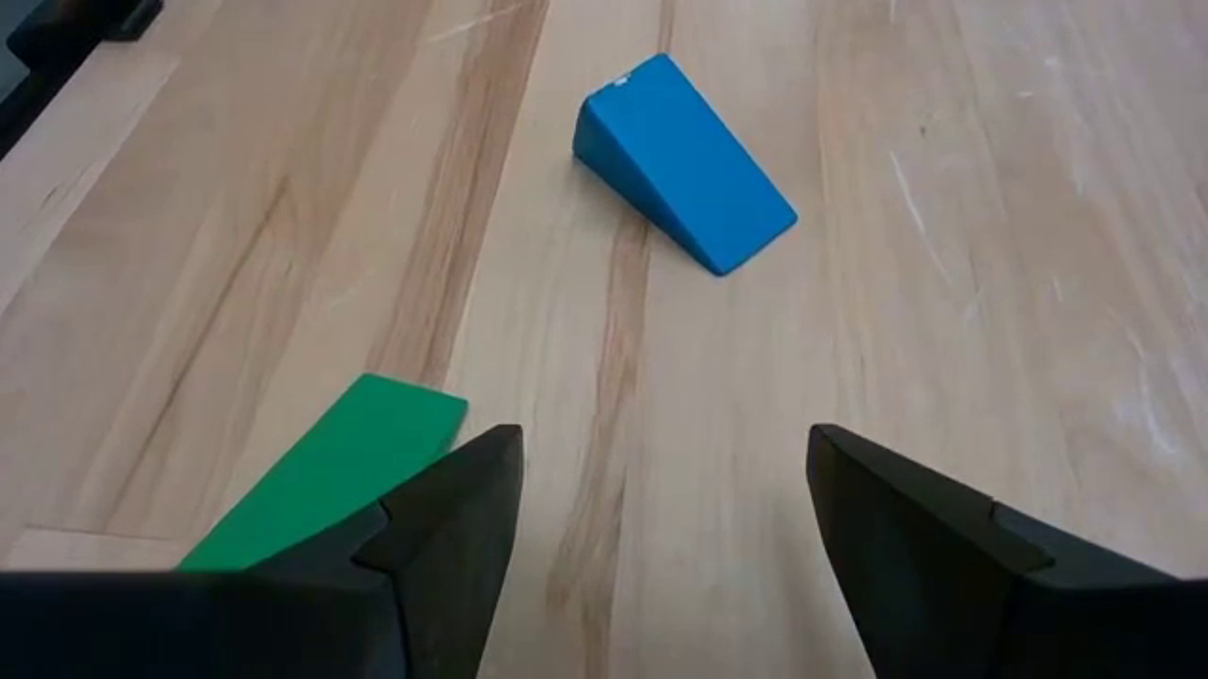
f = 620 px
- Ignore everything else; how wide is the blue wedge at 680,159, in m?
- Approximately 0.031 meters.
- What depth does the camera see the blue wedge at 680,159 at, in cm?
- Approximately 15.7 centimeters.
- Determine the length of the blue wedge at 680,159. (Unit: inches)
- Approximately 2.3 inches.
